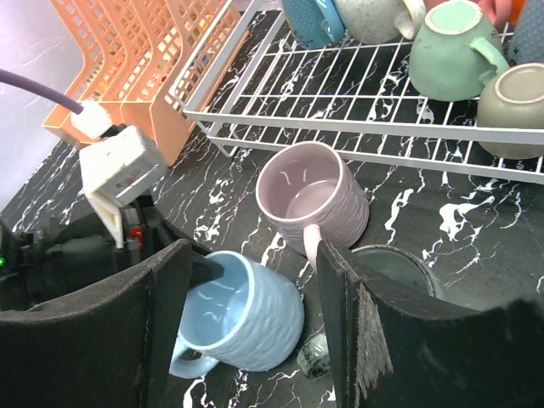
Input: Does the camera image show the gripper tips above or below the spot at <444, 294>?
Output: above
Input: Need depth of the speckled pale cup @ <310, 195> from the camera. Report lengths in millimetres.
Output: 402 millimeters
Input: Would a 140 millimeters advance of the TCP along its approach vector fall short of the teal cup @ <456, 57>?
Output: yep
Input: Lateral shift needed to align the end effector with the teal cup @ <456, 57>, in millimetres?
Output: right: 179 millimeters
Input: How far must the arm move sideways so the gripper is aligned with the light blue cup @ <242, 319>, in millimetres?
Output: left: 16 millimeters
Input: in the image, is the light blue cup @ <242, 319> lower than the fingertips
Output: yep
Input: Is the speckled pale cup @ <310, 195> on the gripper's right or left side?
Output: right
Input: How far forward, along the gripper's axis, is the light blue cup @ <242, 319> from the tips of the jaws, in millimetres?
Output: 21 millimeters
